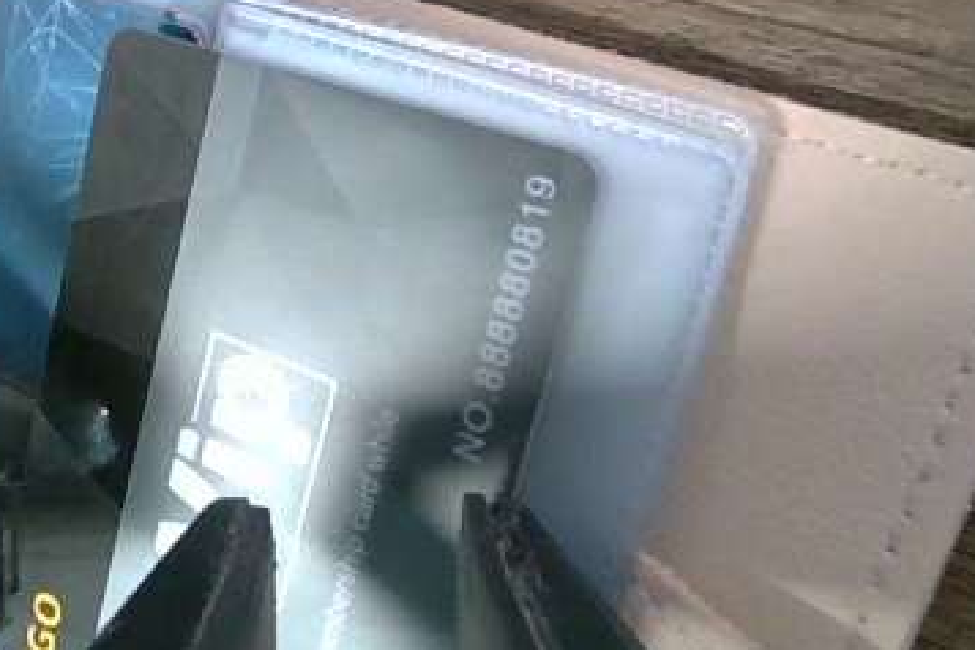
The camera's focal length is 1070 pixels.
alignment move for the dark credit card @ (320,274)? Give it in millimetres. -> left by 5 millimetres, up by 19 millimetres
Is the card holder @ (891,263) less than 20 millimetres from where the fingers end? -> no
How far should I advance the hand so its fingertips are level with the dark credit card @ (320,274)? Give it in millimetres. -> around 18 millimetres
